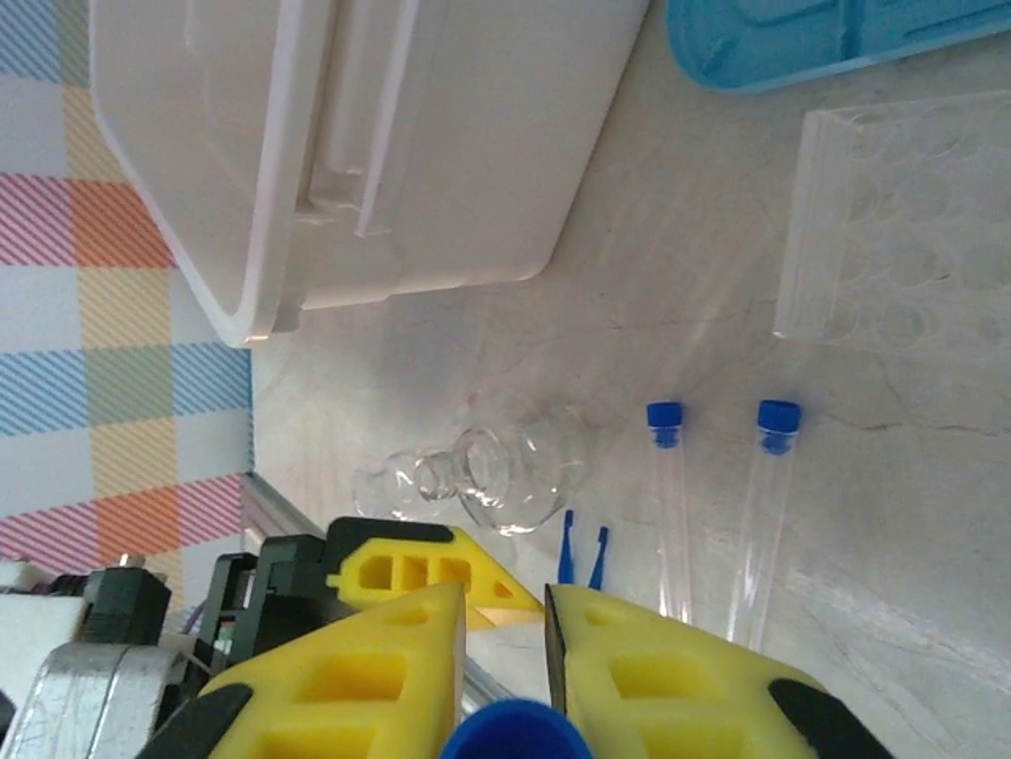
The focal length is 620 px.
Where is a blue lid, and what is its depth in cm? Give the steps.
Position in the image: (743, 46)
Edge pixels: (670, 45), (947, 45)
Size in pixels = 947 − 670 = 277 px
Real size ≈ 10.0 cm
Depth = focal length × real size / size in pixels = 620 × 10.0 / 277 = 22.4 cm
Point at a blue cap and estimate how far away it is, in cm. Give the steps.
Position in the image: (665, 415)
Edge pixels: (665, 402), (665, 448)
Size in pixels = 448 − 402 = 46 px
Real size ≈ 2.2 cm
Depth = focal length × real size / size in pixels = 620 × 2.2 / 46 = 29.7 cm
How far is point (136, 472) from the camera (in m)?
0.717
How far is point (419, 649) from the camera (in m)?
0.070
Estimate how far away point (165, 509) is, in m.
0.748
